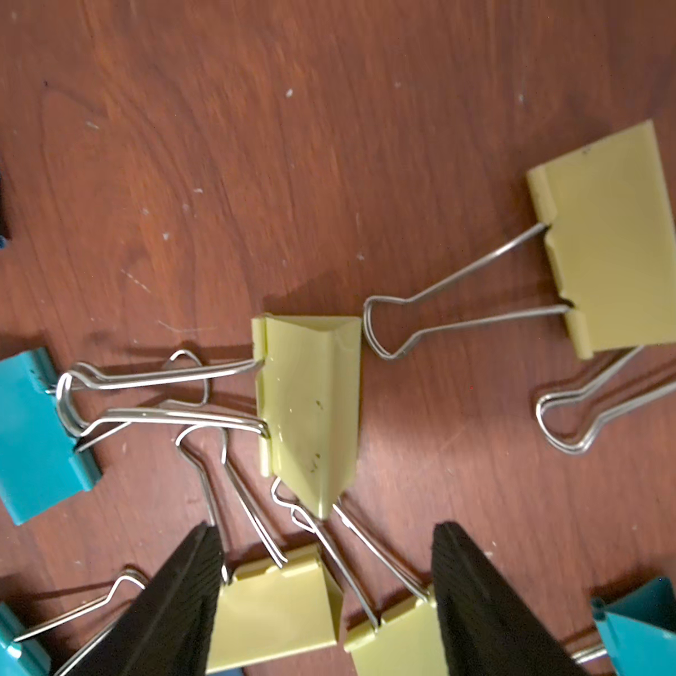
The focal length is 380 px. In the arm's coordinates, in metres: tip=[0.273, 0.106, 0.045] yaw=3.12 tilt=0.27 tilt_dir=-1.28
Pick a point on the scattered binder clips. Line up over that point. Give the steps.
Scattered binder clips: at (308, 404)
Where the gripper would land: (336, 516)
Offset right in the image ≈ -0.008 m
Offset up in the image ≈ 0.030 m
Image right, in the arm's axes = (cos(yaw), sin(yaw)) = (cos(3.12), sin(3.12)) = (-1.000, 0.022)
Image up, in the arm's axes = (-sin(yaw), cos(yaw)) = (-0.022, -1.000)
Move = offset right * image right + offset up * image up = -0.008 * (-1.000, 0.022) + 0.030 * (-0.022, -1.000) = (0.007, -0.030) m
Target = tip + move = (0.273, 0.106) + (0.007, -0.030) = (0.280, 0.076) m
Length of the move = sqrt(0.007^2 + (-0.030)^2) = 0.031 m
Lined up before moving (within 0.02 m)? 0.031 >= 0.02, so no
